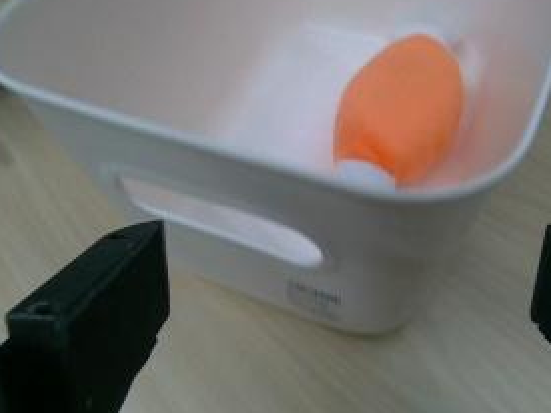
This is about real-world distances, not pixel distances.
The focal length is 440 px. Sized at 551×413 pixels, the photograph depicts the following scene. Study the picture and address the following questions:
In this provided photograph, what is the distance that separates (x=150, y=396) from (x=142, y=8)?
203 mm

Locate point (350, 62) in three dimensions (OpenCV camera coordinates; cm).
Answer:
(6.0, -11.5, 34.3)

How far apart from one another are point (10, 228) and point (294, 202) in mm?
249

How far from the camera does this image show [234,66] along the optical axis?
1.077 feet

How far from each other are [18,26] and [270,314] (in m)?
0.177

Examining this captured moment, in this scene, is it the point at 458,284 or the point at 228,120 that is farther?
the point at 228,120

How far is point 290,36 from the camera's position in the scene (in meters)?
0.362

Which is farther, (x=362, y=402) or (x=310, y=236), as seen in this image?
(x=362, y=402)

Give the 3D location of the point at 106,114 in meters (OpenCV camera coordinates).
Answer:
(-0.048, -0.027, 0.129)

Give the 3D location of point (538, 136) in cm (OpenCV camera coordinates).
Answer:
(18.5, -4.9, 29.1)

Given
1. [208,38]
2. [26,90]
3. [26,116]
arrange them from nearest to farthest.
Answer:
[26,90]
[208,38]
[26,116]

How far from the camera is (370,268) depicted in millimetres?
150

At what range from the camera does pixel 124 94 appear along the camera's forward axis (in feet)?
0.772

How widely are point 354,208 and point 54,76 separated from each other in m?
0.147

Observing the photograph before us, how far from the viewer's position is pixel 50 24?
184 millimetres

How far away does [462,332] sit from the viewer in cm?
22.8

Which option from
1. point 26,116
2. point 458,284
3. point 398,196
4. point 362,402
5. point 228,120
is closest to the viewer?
point 398,196

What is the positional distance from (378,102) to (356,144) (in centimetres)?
3.1

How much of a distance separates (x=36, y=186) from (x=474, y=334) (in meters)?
0.300

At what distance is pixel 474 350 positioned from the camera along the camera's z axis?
22.3 cm

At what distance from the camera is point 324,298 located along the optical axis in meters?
0.188

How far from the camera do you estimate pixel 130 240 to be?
8.3 cm

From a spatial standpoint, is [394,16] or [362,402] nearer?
[362,402]
